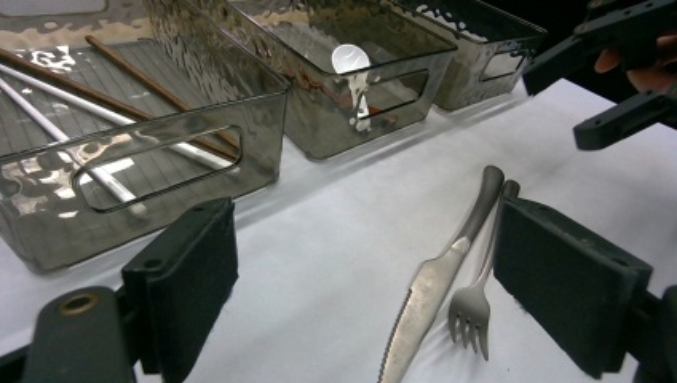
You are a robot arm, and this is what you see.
Find the depth of pixel (37, 26). I need it in centimetres. No need to be exact. Number only.
31
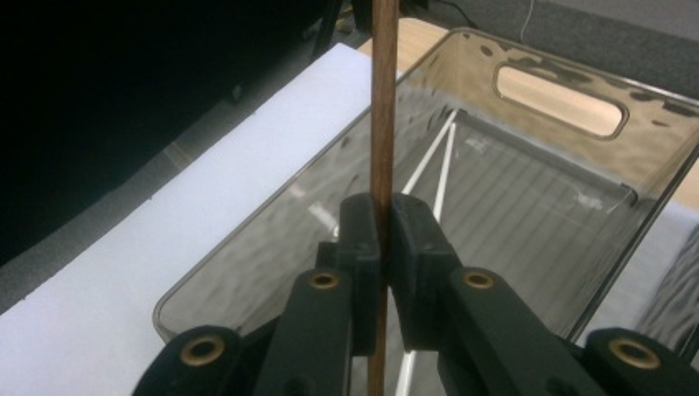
Find the depth of pixel (117, 98). I need it in centimetres. No need to be exact. Number only.
102
